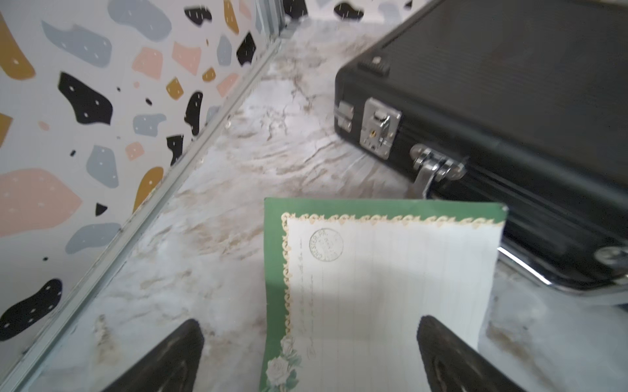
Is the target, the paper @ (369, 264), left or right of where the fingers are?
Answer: right
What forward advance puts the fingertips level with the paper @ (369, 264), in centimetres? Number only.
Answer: 2.5
